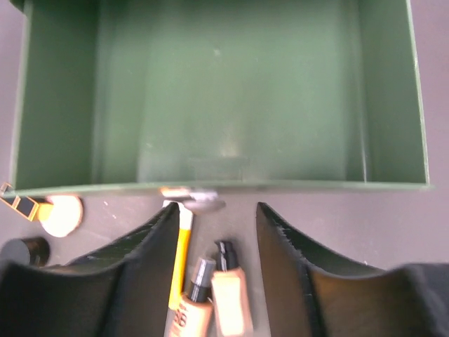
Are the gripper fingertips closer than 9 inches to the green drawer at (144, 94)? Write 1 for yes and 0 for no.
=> 1
